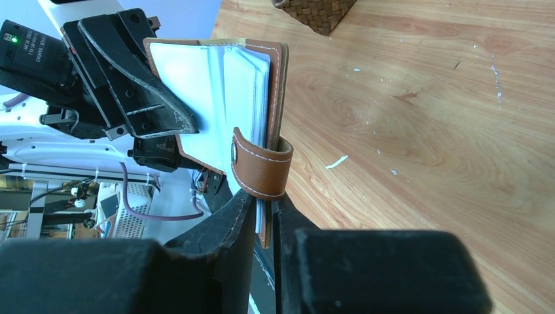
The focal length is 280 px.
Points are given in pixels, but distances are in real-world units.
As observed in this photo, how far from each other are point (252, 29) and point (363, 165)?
1.223 feet

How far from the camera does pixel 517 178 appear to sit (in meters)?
0.19

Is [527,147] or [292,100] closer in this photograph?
[527,147]

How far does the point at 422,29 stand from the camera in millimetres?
258

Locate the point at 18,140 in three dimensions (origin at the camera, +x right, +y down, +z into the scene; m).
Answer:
(-0.402, -0.023, 0.436)

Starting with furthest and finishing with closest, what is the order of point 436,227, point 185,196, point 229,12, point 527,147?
point 185,196 → point 229,12 → point 436,227 → point 527,147

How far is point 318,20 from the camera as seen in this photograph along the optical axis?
337 millimetres

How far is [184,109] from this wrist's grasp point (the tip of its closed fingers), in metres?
0.10

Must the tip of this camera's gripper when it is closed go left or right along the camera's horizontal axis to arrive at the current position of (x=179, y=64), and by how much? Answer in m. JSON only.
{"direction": "left", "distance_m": 0.058}

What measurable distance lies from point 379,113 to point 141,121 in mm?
224

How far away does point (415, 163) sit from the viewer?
0.806ft

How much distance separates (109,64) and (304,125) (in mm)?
232

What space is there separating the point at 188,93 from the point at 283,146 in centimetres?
10.2

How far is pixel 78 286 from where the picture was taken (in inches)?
1.22

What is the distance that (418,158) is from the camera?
9.61 inches

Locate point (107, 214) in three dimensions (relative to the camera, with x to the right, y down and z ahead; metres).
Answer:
(-0.625, 0.221, 1.038)

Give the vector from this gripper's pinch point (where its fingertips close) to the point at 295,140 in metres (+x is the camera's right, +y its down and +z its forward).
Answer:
(0.034, -0.038, 0.235)

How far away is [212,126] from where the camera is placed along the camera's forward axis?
19.9 centimetres

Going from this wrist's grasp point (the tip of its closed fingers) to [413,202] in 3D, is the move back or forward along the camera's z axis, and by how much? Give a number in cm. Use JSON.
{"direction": "forward", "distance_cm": 9.3}

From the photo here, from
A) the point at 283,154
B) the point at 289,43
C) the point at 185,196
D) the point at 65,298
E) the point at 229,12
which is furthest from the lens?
the point at 185,196

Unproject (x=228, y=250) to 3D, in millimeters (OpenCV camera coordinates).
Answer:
(-11, 23, 68)

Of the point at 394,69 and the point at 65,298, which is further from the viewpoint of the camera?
the point at 394,69

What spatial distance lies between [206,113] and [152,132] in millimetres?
69

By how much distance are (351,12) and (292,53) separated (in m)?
0.11

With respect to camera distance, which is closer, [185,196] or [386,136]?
[386,136]

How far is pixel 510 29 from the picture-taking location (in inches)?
8.00

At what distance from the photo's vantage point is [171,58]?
0.627 feet
